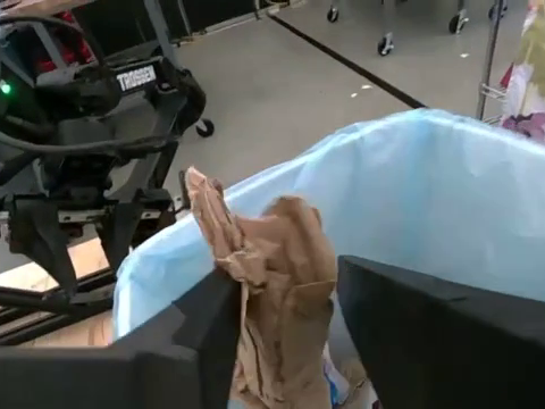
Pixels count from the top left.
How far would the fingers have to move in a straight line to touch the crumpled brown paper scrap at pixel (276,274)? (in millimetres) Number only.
12
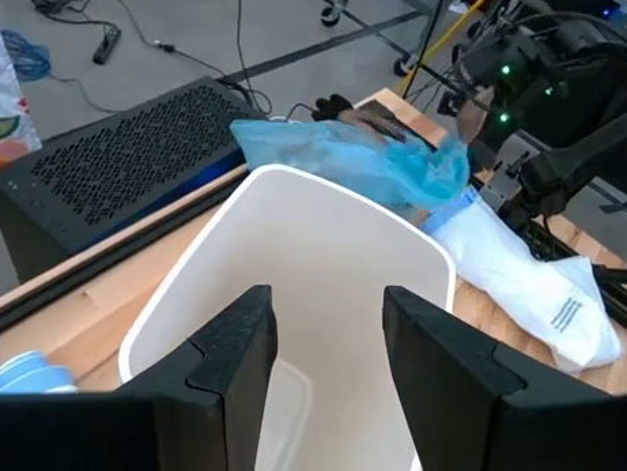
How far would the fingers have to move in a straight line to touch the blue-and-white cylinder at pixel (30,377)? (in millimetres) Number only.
442
